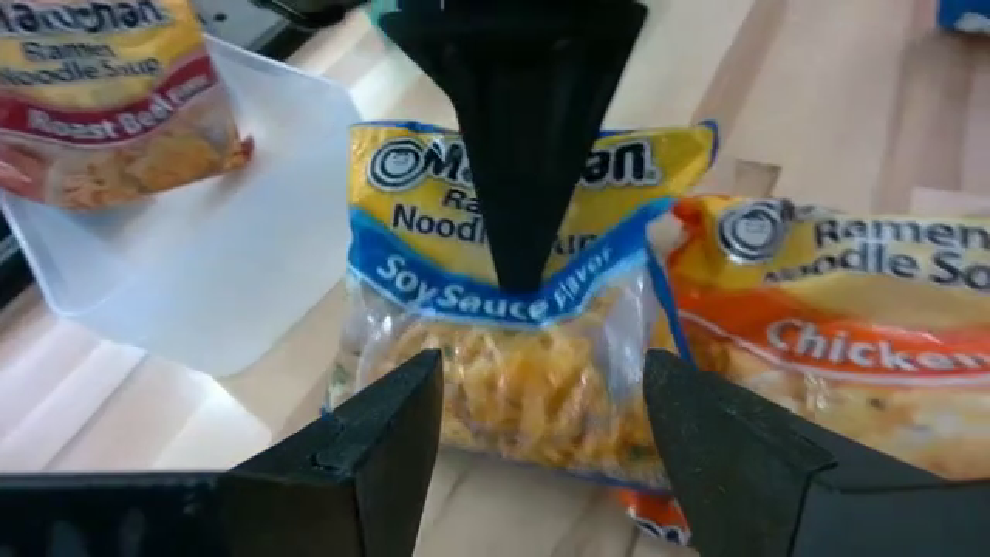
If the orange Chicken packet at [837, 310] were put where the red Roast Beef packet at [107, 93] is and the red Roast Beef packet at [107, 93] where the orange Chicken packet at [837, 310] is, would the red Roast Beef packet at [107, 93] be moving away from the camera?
no
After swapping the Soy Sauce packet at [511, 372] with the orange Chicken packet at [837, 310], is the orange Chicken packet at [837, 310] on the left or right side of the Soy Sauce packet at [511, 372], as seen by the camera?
left
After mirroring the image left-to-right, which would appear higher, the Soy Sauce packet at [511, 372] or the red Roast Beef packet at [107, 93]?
the red Roast Beef packet
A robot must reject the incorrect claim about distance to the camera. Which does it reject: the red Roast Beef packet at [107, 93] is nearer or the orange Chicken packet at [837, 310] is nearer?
the red Roast Beef packet is nearer
